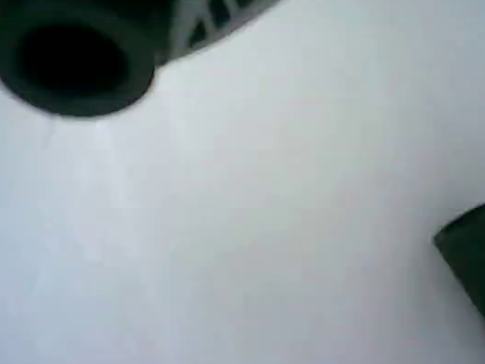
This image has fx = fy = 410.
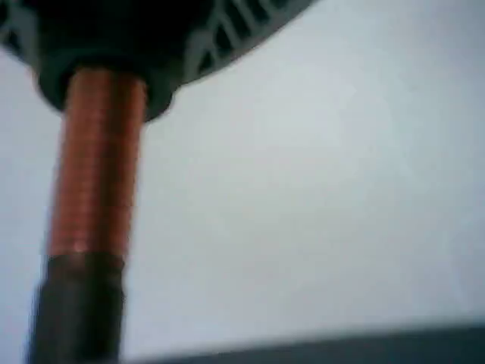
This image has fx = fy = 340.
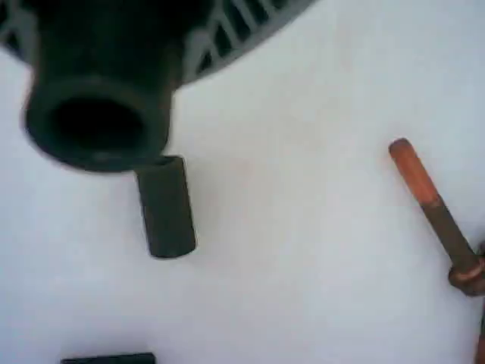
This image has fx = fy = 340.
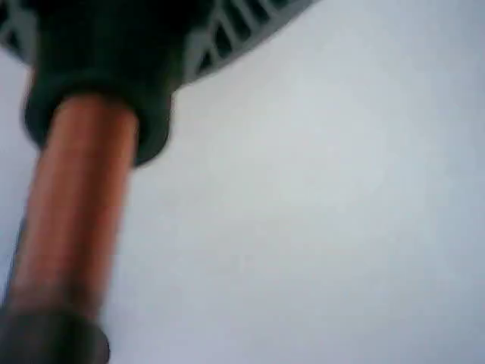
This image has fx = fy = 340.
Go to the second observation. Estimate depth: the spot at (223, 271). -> Around 241 mm
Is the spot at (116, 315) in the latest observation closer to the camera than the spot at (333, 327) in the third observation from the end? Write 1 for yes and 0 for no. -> 1
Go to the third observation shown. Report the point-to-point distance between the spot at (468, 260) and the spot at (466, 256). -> Around 3 mm
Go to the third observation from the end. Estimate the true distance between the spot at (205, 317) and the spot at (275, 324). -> Around 46 mm
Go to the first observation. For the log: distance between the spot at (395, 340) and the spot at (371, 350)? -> Around 14 mm
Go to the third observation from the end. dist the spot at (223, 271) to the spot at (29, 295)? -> Around 123 mm
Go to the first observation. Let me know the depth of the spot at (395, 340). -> Around 225 mm
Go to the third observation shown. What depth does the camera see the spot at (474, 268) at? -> Around 238 mm
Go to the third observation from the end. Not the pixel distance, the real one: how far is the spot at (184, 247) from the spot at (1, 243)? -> Around 123 mm
